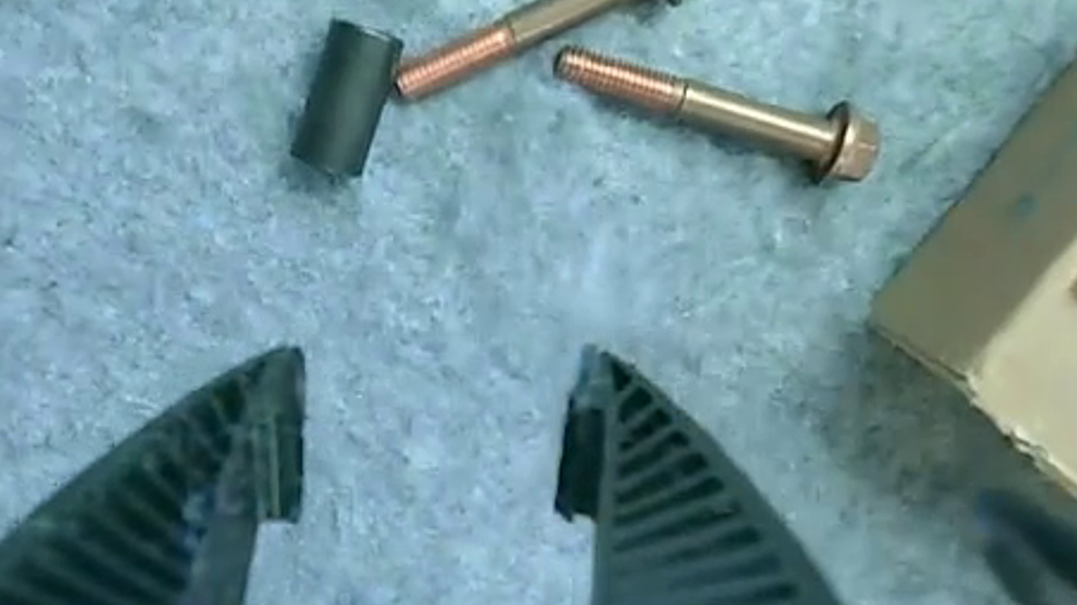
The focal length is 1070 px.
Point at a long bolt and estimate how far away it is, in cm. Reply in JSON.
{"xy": [842, 144], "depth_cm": 24.4}
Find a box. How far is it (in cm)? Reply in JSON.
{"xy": [1006, 301], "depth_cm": 21.5}
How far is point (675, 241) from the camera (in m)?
0.262
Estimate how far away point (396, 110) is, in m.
0.260
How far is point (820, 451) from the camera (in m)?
0.266
